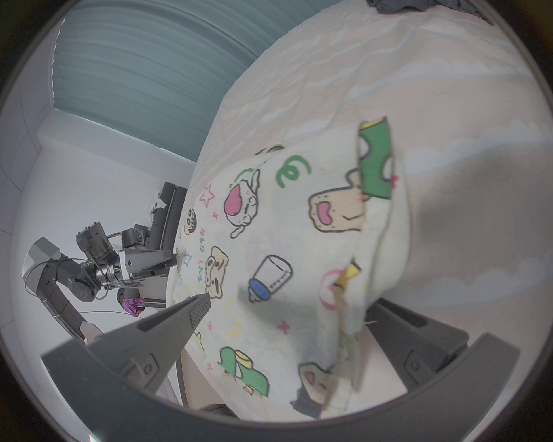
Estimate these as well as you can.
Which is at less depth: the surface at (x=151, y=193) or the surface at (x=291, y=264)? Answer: The surface at (x=291, y=264) sits closer.
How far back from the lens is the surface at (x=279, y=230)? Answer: It's roughly 0.094 metres from the lens.
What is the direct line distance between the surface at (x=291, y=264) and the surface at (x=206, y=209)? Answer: Around 0.104 metres, point to point.
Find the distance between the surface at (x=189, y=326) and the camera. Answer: It's about 0.064 metres away.
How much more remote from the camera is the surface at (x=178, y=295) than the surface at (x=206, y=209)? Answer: 0.044 metres more distance.
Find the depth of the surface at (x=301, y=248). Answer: Somewhere near 0.084 metres.
